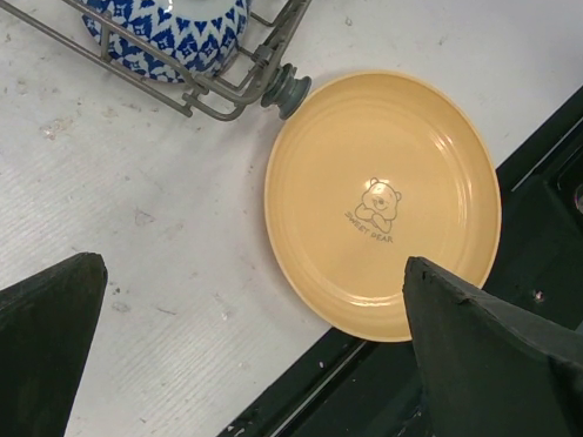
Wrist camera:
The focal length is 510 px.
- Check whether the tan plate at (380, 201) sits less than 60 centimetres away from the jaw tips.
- yes
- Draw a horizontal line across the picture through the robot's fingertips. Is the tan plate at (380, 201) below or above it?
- above
